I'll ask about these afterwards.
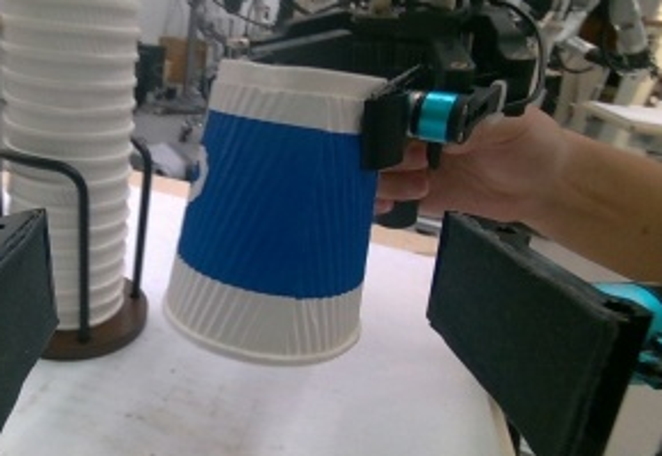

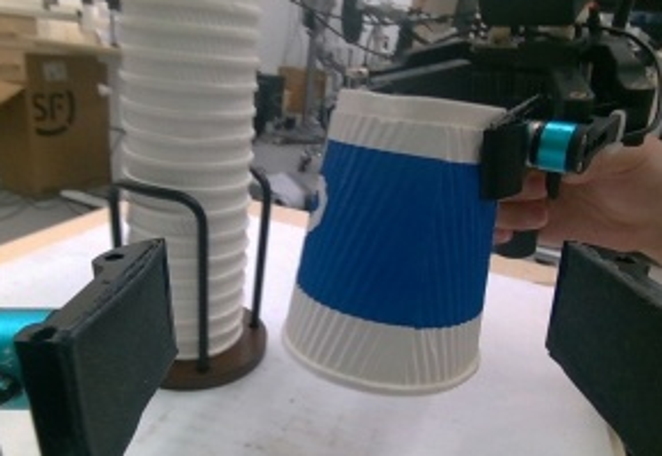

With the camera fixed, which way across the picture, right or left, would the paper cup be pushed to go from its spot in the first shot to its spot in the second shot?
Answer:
right
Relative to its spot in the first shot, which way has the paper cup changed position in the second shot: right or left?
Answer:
right
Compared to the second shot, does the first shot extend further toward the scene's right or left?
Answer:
right
